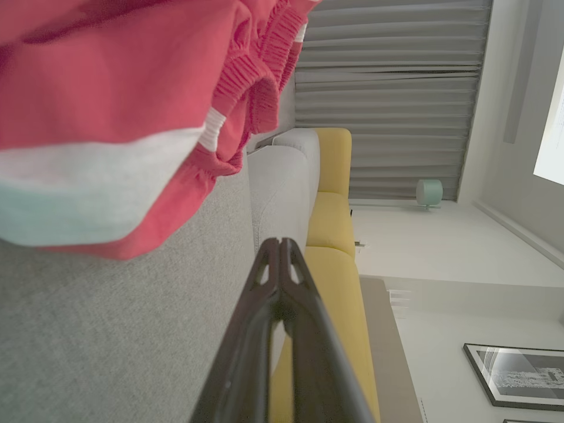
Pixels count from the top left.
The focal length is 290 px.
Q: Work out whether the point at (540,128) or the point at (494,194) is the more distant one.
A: The point at (494,194).
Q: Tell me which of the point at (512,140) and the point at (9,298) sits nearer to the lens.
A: The point at (9,298).
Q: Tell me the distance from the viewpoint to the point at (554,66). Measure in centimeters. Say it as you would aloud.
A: Two hundred nine centimetres.
